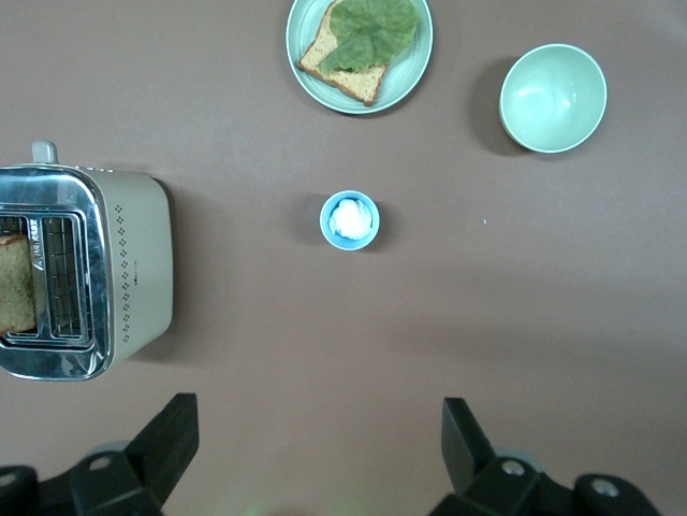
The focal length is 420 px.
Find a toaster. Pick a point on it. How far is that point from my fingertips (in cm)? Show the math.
Where the fingertips would meet: at (320, 420), depth: about 16.4 cm
Toaster: at (97, 228), depth: about 46.2 cm
Ahead = object depth - fingertip depth = 46.2 - 16.4 = 29.8 cm
Right of the fingertips: about -26.9 cm
Down from the fingertips: about -10.1 cm
Straight-line distance = sqrt(ahead^2 + right^2 + down^2) = sqrt(29.8^2 + (-26.9)^2 + (-10.1)^2) = 41.4 cm
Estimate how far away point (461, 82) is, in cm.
58.4
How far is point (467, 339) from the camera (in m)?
0.638
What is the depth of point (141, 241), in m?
0.534
